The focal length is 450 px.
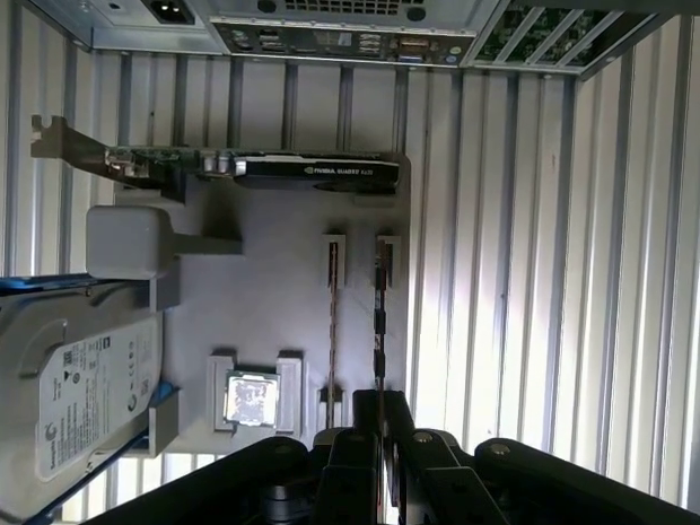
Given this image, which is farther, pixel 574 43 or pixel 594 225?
pixel 594 225

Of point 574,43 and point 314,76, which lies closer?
point 574,43

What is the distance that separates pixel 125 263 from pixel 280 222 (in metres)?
0.144

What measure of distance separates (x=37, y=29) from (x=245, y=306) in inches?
9.51

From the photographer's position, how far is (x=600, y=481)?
9.2cm

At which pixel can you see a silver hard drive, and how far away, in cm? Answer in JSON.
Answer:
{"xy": [67, 385], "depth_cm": 20.9}

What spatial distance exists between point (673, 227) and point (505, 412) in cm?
17.9

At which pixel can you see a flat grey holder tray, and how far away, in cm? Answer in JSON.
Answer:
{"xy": [269, 297], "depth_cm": 31.0}

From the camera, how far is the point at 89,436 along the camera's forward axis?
0.227 m

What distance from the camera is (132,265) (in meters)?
0.173

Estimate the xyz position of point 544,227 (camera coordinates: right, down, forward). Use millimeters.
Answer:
(138, -25, 315)

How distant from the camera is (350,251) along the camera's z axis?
0.310m

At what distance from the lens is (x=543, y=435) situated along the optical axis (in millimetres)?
320

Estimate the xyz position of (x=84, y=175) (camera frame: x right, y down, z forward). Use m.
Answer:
(-0.187, -0.061, 0.312)

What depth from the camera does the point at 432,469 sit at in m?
0.099

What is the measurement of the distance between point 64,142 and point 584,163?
31.5 cm

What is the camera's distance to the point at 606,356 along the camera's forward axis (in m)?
0.319

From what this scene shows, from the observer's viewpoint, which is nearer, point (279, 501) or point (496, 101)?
point (279, 501)

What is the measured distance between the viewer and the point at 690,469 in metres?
0.322
